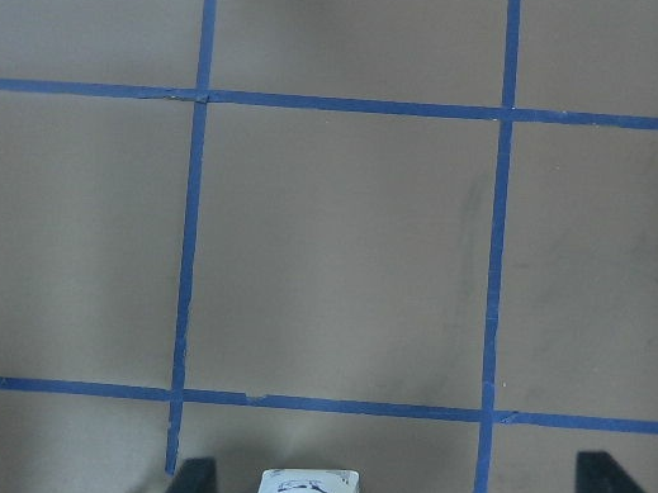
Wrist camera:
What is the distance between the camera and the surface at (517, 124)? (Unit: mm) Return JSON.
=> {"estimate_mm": 457}
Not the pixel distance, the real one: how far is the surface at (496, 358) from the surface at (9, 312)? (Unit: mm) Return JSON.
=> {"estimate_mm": 388}
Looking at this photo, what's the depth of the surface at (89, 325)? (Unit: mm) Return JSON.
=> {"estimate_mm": 473}
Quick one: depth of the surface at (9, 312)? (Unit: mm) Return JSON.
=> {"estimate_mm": 477}
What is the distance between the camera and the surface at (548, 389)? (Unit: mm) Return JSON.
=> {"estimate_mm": 452}
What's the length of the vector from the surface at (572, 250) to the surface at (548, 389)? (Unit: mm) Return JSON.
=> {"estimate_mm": 111}
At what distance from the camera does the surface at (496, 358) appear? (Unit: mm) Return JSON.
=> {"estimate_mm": 455}
